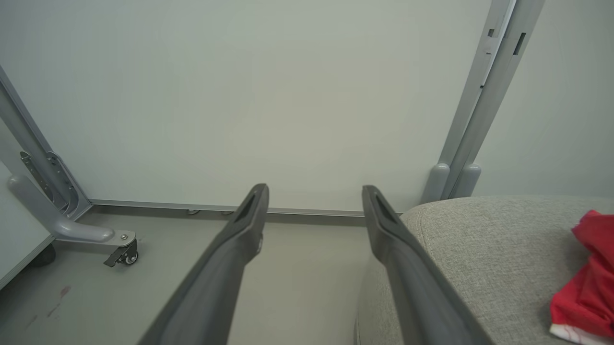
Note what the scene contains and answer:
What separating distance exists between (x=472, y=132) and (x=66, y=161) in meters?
0.98

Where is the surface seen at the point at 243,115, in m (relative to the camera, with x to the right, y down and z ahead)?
(-0.131, -0.119, 0.489)

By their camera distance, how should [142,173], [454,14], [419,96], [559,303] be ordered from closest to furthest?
[559,303], [454,14], [419,96], [142,173]

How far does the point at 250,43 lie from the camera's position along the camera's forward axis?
1.346ft

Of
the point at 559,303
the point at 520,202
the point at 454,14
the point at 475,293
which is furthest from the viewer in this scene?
the point at 454,14

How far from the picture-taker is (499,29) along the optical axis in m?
0.38

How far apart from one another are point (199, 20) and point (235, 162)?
11.34 inches

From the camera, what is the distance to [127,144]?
0.55 metres

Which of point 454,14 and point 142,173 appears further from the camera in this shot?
point 142,173

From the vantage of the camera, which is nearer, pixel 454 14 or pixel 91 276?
pixel 454 14

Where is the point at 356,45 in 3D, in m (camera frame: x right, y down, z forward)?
(0.087, -0.221, 0.403)

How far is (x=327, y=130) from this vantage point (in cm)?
49.7

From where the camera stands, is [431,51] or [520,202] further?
[431,51]

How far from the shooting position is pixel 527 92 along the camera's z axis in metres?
0.42

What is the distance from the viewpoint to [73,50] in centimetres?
42.7

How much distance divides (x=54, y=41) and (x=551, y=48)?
90.8 cm

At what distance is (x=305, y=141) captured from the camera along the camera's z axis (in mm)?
514

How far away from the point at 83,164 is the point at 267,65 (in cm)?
56.1

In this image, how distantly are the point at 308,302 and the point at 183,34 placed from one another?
0.58 m

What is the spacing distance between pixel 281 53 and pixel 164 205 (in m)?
0.53

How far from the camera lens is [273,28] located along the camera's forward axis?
1.295 ft

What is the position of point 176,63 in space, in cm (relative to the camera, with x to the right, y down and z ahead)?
(-24.5, -20.6, 43.5)

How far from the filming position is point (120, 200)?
65.4cm
